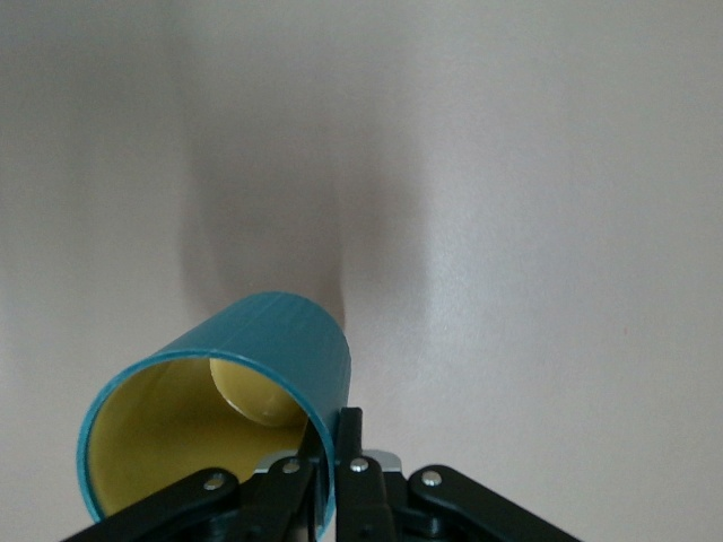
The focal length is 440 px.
Is pixel [365, 49] out past 0.4 m from the camera? Format: JSON
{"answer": false}

State how much farther from the camera pixel [655, 153] is than the cup at pixel [273, 339]. Use m. A rough figure will do. Format: JSON
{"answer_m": 0.09}

How far is pixel [425, 429] from where the picture was taken? Use m. A rough figure will do. Format: JSON
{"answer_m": 0.26}

